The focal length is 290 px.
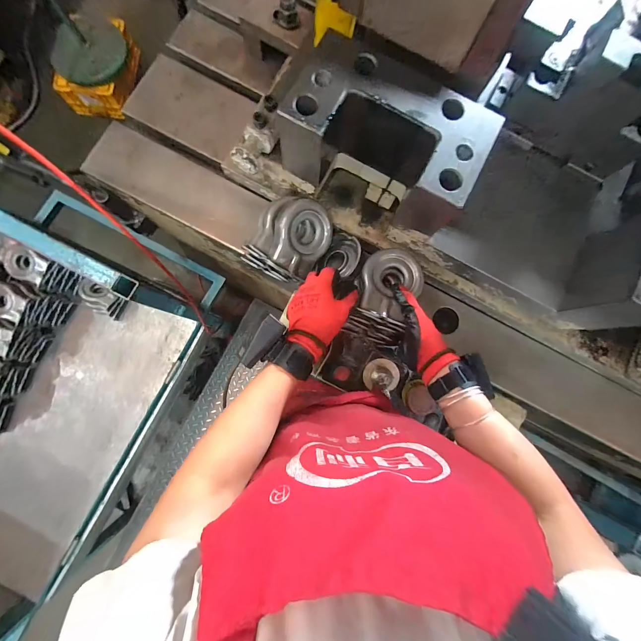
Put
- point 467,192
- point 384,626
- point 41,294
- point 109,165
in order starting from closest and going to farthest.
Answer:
point 384,626, point 467,192, point 109,165, point 41,294

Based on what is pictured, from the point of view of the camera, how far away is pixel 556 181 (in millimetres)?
444

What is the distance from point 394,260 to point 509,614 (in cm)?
40.6

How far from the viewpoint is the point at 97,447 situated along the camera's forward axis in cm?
86.4

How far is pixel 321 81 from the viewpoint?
1.139ft

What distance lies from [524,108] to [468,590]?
570 mm

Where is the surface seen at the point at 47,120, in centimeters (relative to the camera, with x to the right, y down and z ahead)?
(-166.0, -121.3, 179.0)

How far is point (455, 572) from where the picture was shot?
0.525 ft

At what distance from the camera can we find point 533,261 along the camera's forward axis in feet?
1.46

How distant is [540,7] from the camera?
0.44 meters

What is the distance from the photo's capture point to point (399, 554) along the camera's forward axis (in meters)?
0.17

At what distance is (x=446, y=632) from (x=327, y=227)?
0.47 m

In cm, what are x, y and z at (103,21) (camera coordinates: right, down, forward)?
(-109.7, -151.4, 149.0)

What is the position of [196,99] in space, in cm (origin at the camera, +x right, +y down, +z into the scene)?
(-24.1, -42.9, 57.1)

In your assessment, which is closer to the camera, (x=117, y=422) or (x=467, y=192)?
(x=467, y=192)

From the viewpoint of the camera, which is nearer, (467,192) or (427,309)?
(467,192)

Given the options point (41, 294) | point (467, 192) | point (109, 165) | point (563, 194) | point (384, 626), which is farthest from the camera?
point (41, 294)

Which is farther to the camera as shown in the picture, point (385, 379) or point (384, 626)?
point (385, 379)

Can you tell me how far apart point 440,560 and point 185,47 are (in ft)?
2.75

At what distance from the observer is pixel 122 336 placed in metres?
0.91

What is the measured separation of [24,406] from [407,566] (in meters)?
1.14

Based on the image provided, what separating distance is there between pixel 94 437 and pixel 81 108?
181.5 cm

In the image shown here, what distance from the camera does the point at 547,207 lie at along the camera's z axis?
446 millimetres
